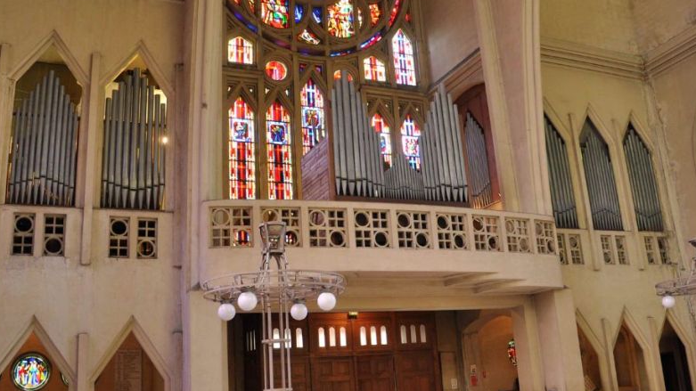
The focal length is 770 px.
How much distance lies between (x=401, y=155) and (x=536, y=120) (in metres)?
2.83

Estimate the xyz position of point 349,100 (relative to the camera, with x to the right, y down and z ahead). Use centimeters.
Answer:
(3, -167, 1352)

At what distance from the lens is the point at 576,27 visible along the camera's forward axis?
57.9 ft

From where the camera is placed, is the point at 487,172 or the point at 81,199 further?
the point at 487,172

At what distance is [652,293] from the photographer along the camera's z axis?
1645cm

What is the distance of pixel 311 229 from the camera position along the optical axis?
1206 cm

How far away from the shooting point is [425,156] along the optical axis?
13687mm

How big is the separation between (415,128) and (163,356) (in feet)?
27.7

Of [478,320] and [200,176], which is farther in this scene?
[478,320]

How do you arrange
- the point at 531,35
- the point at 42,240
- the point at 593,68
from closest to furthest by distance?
the point at 42,240, the point at 531,35, the point at 593,68

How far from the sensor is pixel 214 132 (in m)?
12.5

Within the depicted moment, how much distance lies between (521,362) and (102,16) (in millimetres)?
9746

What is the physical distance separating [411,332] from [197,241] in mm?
6853

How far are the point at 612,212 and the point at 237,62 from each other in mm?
8713

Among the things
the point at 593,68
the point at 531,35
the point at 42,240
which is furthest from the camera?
the point at 593,68

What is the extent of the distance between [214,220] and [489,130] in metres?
6.98

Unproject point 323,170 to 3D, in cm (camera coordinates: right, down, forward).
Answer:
(-43, -44, 1346)

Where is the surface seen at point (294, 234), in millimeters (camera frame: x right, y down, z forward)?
(-821, 600, 11916)

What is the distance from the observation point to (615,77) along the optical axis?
17.9 metres

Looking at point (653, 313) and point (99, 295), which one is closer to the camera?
point (99, 295)

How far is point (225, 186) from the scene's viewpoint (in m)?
15.1

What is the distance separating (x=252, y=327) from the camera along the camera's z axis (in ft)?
51.7

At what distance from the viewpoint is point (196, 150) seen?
12430 millimetres
